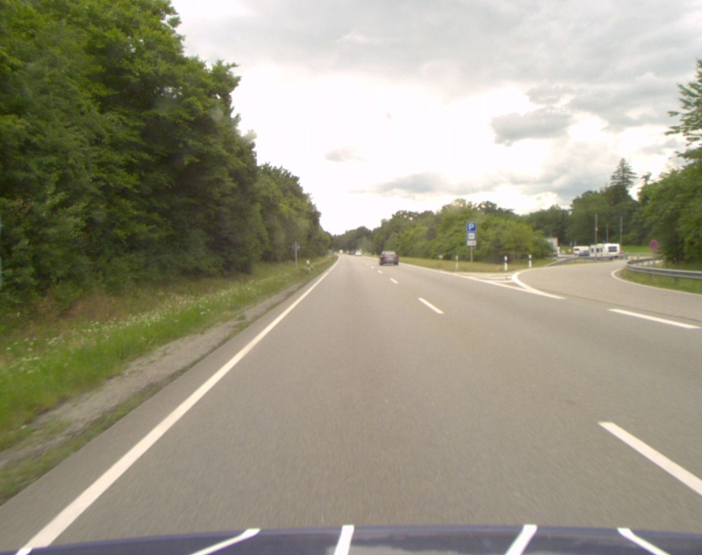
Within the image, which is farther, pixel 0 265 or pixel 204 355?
pixel 0 265

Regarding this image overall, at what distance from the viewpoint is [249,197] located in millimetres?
29462

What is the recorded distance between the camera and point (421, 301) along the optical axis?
54.8 ft

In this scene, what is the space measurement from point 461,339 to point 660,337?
138 inches

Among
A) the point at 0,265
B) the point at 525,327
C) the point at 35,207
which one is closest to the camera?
the point at 525,327

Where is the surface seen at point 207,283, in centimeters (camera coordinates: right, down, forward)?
(-677, 24, 2534)

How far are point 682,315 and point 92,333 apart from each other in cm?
1317

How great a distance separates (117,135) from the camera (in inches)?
689

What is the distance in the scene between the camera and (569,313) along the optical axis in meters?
13.0

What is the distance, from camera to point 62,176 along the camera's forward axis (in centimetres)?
1254

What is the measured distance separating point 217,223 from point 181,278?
544cm

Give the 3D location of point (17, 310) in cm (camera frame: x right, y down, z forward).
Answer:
(-765, 75, 1231)

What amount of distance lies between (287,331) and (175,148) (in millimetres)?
11714

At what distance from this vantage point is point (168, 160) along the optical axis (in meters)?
20.5

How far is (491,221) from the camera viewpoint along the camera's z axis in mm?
79149

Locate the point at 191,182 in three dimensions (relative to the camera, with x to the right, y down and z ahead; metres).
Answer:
(-6.55, -3.90, 21.91)

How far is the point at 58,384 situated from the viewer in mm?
6559

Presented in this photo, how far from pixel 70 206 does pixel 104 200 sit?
352 cm

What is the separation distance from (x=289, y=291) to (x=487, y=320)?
12410mm

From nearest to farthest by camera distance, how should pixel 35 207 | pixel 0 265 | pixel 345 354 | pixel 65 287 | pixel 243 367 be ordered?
pixel 243 367 → pixel 345 354 → pixel 35 207 → pixel 0 265 → pixel 65 287

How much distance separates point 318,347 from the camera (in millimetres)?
9303

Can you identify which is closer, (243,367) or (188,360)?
(243,367)

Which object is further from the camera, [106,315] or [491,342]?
[106,315]
